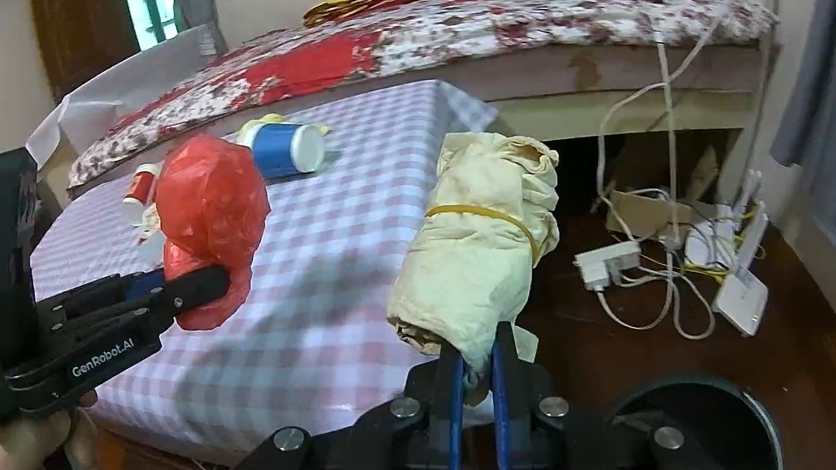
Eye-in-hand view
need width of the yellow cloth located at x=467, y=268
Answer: I'd put it at 1.6 inches.
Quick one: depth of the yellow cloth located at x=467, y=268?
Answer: It's 4.7 inches away.
